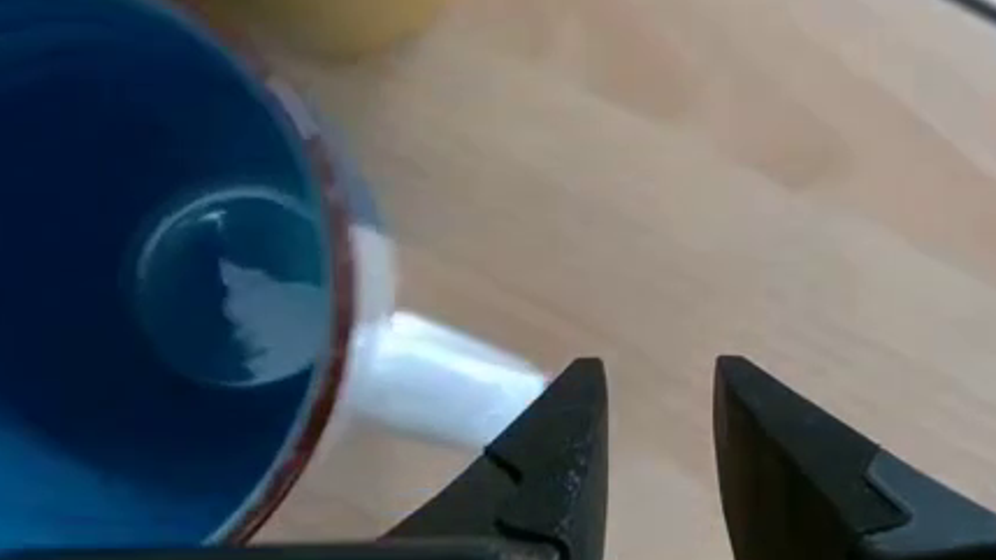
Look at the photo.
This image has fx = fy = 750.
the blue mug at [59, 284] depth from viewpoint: 6.5 in.
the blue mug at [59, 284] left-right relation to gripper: Left.
